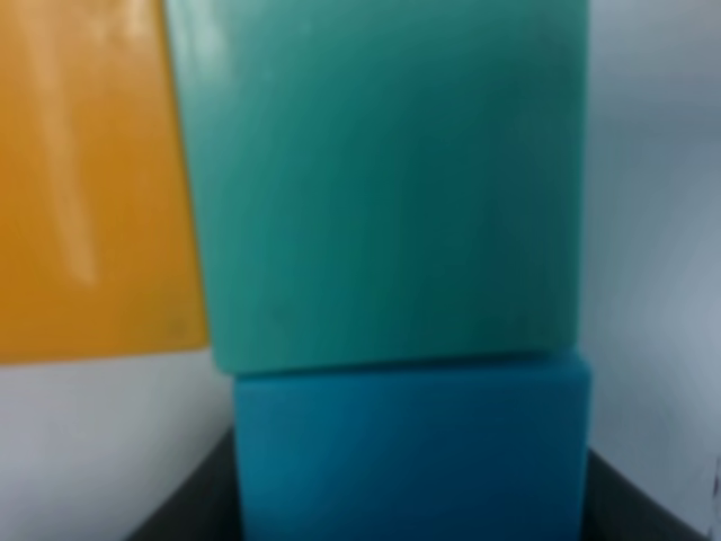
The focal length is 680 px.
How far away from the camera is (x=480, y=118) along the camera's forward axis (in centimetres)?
8.0

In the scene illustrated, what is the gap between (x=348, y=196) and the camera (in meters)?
0.08

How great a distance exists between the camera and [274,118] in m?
0.08

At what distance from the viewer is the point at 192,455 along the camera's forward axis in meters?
0.12

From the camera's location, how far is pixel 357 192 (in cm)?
8.3

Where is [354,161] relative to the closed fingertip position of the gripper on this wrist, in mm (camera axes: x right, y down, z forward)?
(-4, -43, -38)

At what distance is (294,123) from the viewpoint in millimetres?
82

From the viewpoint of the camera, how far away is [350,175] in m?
0.08

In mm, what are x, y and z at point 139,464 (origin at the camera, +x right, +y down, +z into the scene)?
(-32, 27, 98)

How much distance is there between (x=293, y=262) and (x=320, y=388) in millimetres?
17

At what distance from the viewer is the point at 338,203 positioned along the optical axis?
0.08m

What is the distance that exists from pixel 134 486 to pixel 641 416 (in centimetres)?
8.3

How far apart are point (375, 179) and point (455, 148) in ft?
0.03

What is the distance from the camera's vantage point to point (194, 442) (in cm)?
11.5

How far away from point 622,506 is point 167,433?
72 millimetres

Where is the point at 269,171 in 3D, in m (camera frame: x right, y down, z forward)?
(-0.011, -0.012, 0.083)

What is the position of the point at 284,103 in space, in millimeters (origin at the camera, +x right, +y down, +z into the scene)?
(-9, -20, 82)

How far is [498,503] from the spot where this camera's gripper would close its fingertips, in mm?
31
